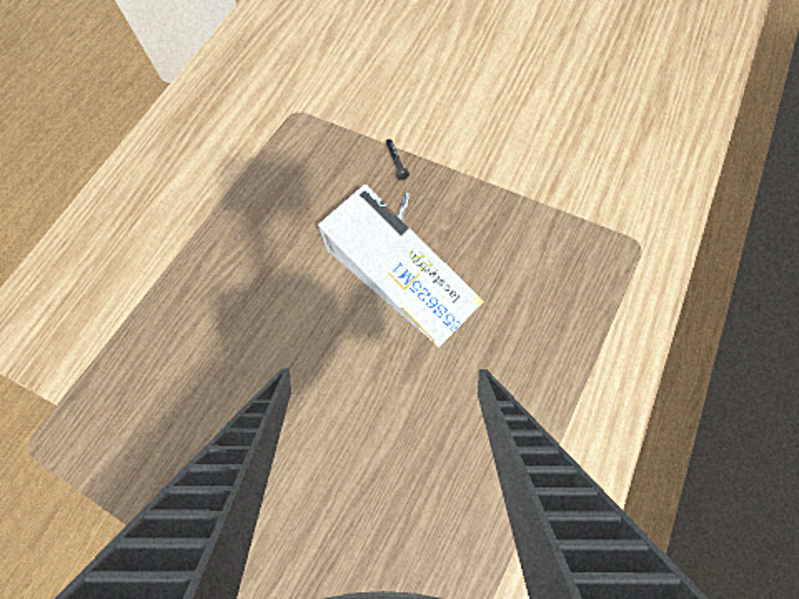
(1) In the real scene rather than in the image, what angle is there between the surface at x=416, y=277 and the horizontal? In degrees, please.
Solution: 17
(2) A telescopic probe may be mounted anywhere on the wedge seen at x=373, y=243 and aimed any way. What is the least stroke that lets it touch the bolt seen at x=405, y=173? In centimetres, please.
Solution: 4
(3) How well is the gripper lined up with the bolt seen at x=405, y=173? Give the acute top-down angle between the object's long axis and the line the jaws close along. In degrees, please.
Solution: 73
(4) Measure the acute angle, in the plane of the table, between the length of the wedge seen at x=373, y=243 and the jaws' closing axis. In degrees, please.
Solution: 45
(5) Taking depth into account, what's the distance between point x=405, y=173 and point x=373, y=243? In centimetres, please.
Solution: 8
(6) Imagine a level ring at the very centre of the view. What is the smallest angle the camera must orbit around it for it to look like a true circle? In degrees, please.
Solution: 26
